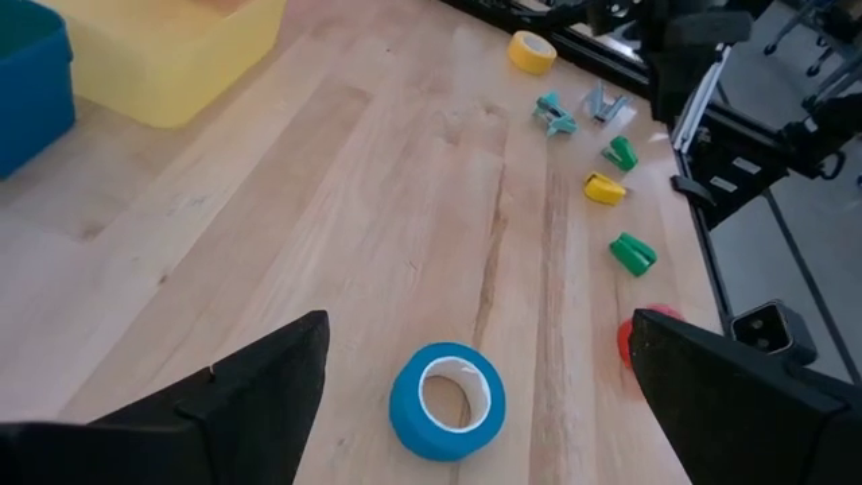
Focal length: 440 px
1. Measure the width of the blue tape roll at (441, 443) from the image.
About 6.5 cm.
